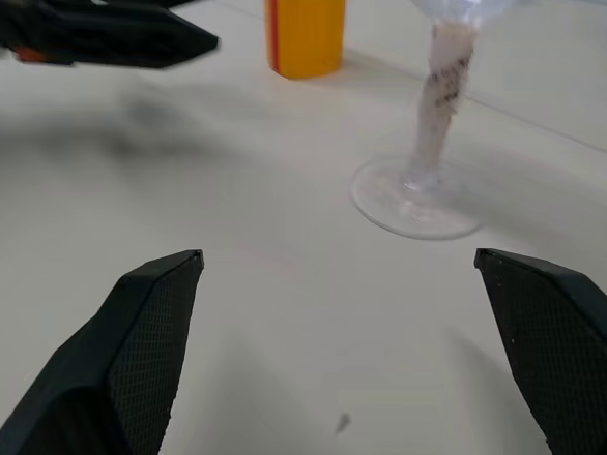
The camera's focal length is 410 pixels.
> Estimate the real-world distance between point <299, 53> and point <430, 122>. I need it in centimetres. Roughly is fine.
roughly 16 centimetres
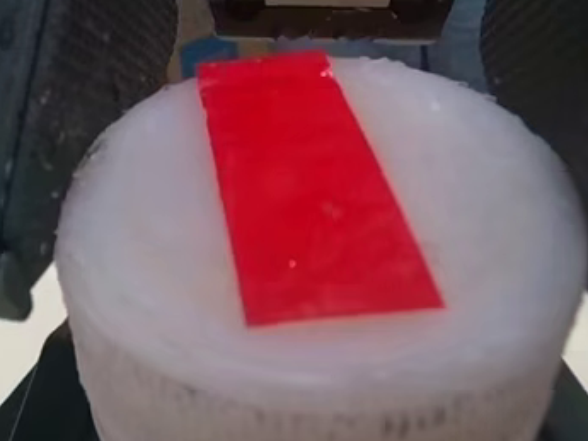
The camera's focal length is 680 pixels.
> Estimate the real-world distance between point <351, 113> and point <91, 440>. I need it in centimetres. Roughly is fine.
roughly 4 centimetres
